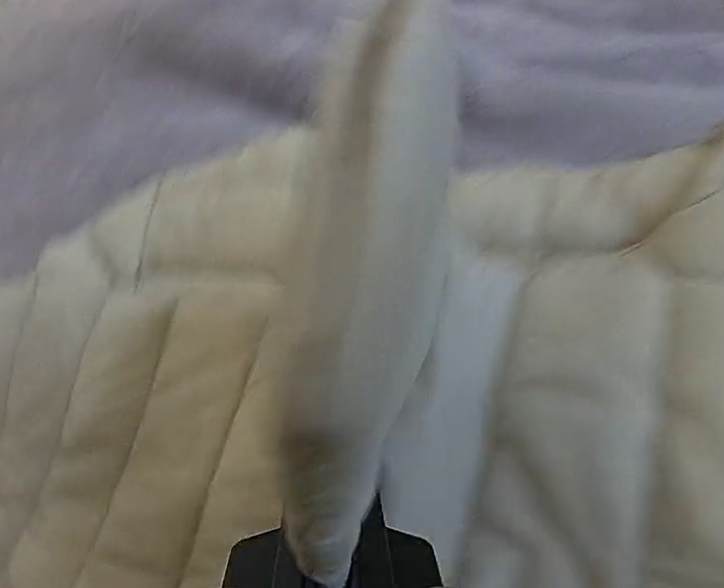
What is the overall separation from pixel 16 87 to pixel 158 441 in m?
0.529

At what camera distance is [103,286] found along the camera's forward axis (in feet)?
0.846

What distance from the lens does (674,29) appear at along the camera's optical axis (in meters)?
0.280

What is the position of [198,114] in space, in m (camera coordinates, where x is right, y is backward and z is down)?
(-0.103, -0.362, -0.116)

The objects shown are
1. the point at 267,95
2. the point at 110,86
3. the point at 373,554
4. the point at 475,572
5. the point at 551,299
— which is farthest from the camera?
the point at 110,86

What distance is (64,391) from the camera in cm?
23.4

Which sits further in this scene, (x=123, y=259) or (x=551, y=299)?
(x=123, y=259)

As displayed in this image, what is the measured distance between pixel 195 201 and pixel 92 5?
0.524 meters

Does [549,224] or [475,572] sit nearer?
[475,572]

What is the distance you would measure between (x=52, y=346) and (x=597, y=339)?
0.225 metres

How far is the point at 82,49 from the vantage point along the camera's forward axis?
519mm

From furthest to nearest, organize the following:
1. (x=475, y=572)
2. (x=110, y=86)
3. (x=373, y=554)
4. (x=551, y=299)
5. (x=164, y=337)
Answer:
(x=110, y=86) → (x=164, y=337) → (x=551, y=299) → (x=475, y=572) → (x=373, y=554)

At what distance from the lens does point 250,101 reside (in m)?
0.355

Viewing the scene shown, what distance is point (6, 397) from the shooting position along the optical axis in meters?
0.241

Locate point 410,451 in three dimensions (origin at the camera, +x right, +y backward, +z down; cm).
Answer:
(1.4, -16.7, 4.5)

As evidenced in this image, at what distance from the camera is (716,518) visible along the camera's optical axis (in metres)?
0.131

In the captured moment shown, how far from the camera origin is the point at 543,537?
14.7cm

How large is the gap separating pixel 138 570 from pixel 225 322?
0.099m

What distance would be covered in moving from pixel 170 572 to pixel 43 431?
0.317 ft

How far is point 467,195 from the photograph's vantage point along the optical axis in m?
0.226

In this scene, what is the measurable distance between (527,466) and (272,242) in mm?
138

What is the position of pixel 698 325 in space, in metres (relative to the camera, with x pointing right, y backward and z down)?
(0.103, -0.163, 0.008)
